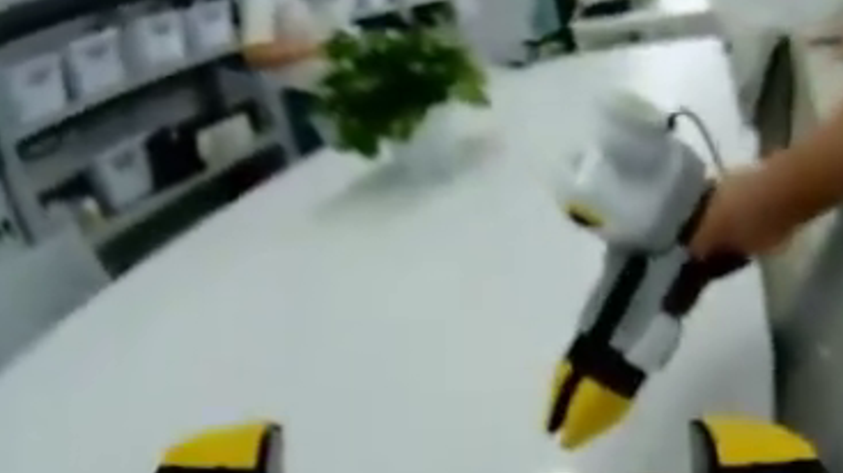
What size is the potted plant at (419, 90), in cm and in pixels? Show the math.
Physical span ≈ 31.4 cm
Edge pixels: (320, 98), (485, 86)
Apparent span = √((485 − 320)² + (98 − 86)²) = 165 px
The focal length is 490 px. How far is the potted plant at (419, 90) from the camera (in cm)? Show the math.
Depth = focal length × physical span / apparent span = 490 × 31.4 / 165 = 93.2 cm
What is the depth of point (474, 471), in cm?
31.3
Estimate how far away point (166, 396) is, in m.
0.464
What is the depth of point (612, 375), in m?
0.252
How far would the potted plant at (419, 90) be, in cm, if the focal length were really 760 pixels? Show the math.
Depth = focal length × physical span / apparent span = 760 × 31.4 / 165 = 144.6 cm
